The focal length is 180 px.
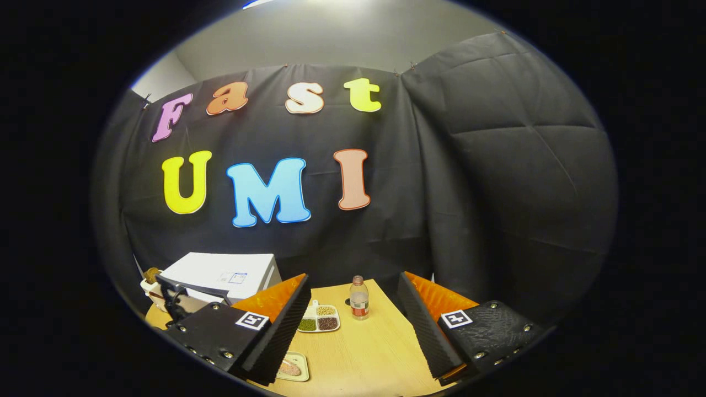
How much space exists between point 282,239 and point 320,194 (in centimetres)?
27.8

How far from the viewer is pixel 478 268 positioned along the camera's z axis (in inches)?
20.42

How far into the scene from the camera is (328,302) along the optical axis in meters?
0.583

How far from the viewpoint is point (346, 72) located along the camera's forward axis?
2.415 feet

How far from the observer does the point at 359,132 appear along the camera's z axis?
0.771 m

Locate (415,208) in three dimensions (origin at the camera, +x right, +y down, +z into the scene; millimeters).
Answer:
(288, 33, 784)

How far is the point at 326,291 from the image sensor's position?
2.176 feet

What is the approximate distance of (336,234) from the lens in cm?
77.4

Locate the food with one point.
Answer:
(289, 368)

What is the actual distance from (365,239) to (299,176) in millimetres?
441

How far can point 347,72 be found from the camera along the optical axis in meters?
0.737

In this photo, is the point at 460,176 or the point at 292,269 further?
the point at 292,269

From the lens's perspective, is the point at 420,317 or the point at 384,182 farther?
the point at 384,182

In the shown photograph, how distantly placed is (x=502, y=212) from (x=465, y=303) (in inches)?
21.85

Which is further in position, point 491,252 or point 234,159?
point 234,159

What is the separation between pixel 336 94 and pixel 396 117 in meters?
0.336

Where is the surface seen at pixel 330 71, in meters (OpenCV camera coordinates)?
(-0.128, -0.827, 0.714)

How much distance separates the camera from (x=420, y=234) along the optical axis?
78.9 centimetres
